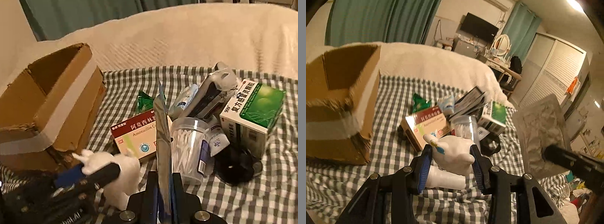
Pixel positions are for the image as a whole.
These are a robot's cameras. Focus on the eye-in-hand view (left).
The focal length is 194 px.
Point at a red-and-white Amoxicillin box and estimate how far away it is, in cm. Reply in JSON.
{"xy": [137, 136], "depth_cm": 31.4}
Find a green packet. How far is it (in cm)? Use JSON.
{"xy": [144, 101], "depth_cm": 38.0}
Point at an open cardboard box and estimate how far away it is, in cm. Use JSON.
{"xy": [48, 105], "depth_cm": 25.5}
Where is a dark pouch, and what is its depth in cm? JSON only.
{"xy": [213, 95], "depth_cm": 26.9}
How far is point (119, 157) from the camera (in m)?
0.205
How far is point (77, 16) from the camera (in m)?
1.289
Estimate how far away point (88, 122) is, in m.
0.383
